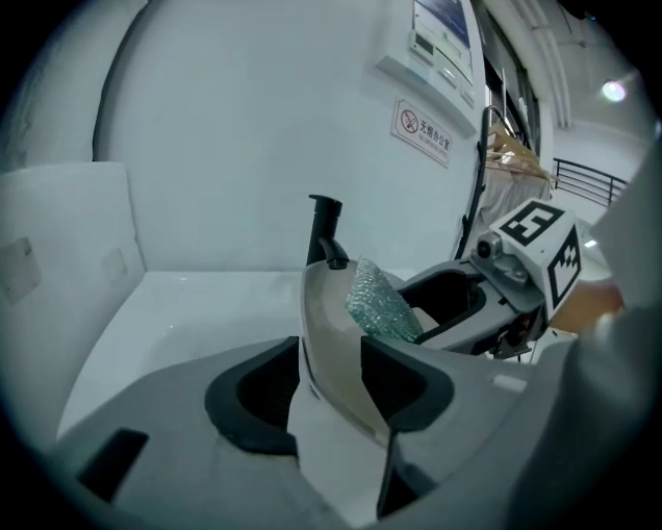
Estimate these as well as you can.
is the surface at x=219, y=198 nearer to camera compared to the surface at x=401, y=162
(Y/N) Y
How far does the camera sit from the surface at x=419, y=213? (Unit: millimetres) 425 millimeters
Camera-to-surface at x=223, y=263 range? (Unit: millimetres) 311 millimeters
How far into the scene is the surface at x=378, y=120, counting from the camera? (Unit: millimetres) 283 millimeters
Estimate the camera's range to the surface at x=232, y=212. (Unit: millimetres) 279 millimeters
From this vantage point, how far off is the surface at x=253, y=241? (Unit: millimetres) 316 millimeters
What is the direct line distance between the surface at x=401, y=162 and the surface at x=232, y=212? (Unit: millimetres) 419 millimeters
